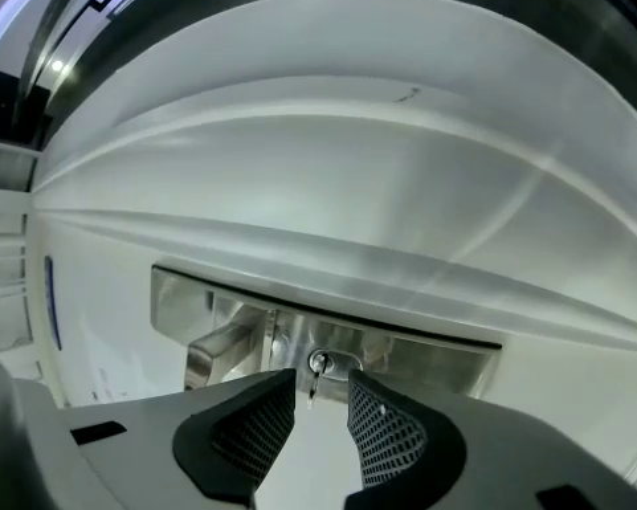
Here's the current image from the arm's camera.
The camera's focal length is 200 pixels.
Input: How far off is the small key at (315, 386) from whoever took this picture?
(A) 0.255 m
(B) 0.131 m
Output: (B)
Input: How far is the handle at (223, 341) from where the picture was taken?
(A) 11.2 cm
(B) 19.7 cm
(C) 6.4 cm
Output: (A)
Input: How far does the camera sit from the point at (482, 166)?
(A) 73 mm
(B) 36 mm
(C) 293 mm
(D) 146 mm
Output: (A)
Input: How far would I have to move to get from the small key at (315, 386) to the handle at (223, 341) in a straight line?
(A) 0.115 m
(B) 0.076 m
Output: (B)
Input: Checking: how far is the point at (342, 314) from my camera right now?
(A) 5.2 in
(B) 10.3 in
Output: (A)
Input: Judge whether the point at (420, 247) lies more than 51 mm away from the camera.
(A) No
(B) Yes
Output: (B)
